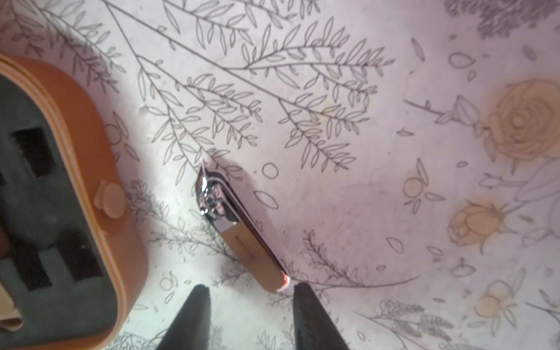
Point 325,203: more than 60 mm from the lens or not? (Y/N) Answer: Y.
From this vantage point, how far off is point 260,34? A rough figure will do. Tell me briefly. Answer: That's 84 mm.
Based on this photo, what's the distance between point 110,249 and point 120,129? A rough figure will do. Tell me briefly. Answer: About 41 mm apart.
